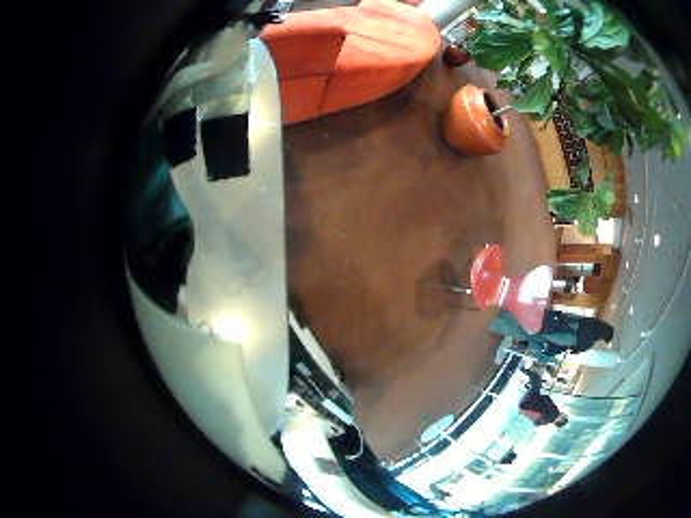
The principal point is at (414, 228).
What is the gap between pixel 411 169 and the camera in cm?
120.8

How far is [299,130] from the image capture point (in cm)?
73.7

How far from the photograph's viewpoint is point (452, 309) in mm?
1405

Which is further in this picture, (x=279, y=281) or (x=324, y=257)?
(x=324, y=257)

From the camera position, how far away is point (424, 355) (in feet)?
3.91

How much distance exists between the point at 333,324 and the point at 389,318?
1.263 feet

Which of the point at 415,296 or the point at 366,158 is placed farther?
the point at 415,296

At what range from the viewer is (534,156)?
372.1 cm

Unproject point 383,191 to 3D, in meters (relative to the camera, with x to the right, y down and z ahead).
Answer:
(-0.214, -0.251, 1.063)

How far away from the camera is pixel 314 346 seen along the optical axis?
0.65 metres

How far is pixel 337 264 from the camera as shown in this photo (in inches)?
34.16

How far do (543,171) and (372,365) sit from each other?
6.36 meters

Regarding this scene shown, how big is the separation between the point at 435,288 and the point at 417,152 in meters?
1.13

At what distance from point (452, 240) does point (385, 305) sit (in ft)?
2.59

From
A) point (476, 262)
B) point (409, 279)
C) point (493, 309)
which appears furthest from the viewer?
point (493, 309)

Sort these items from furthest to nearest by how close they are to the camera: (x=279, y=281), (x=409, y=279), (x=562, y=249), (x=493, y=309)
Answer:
(x=562, y=249)
(x=493, y=309)
(x=409, y=279)
(x=279, y=281)

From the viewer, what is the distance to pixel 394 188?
43.78 inches

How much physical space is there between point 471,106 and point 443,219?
37.16 inches

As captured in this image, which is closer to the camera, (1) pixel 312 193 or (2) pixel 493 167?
(1) pixel 312 193

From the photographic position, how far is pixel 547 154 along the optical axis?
12.858ft

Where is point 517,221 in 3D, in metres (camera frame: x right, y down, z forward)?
(1.691, -0.116, 2.414)

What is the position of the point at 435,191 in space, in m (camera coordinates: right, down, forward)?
(0.168, -0.314, 1.340)

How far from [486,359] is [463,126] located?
9.567 feet
